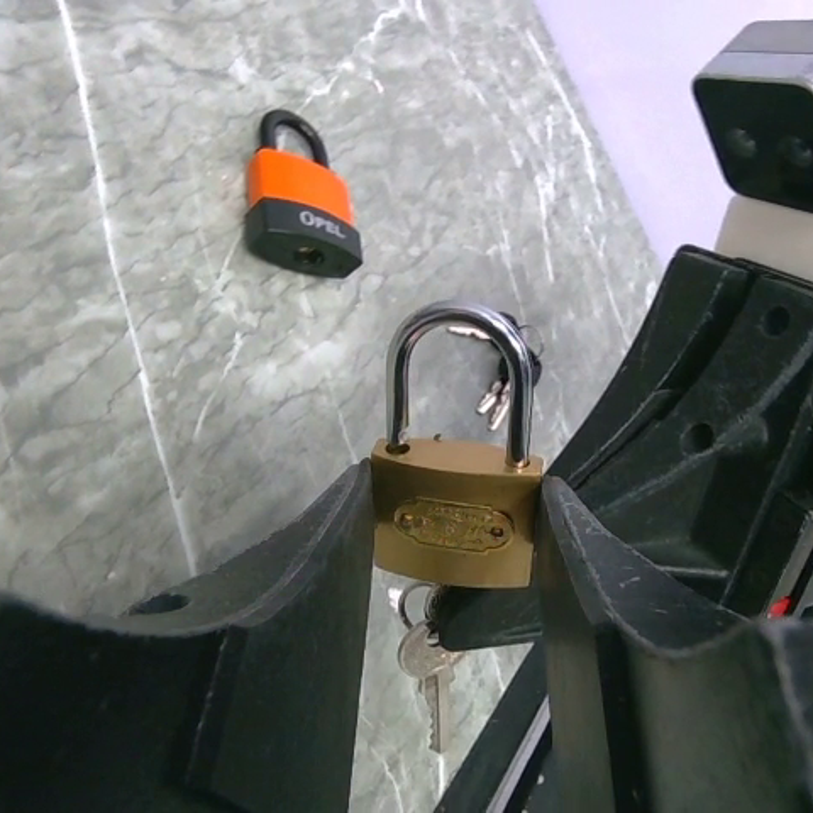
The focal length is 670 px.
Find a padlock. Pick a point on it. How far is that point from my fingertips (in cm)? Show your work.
Where the fingertips would meet: at (464, 489), depth ≈ 14.9 cm
Padlock: at (456, 500), depth ≈ 14.3 cm
Ahead = object depth - fingertip depth = 14.3 - 14.9 = -0.6 cm
Right of the fingertips ≈ -0.1 cm
Down from the fingertips ≈ 0.2 cm
Distance = √(ahead² + right² + down²) = √((-0.6)² + (-0.1)² + 0.2²) = 0.6 cm
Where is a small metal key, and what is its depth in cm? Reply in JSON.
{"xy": [427, 661], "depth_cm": 16.7}
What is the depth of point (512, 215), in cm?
42.2
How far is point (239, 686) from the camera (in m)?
0.060
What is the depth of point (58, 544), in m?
0.186
